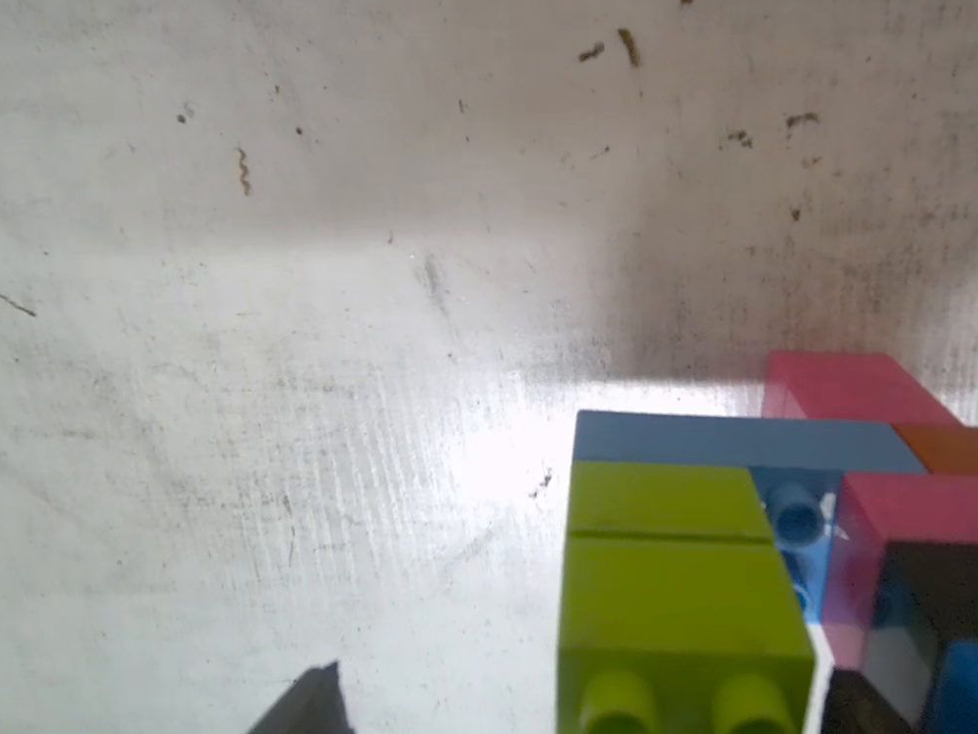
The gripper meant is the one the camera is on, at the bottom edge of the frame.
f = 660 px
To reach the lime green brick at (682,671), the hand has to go right.
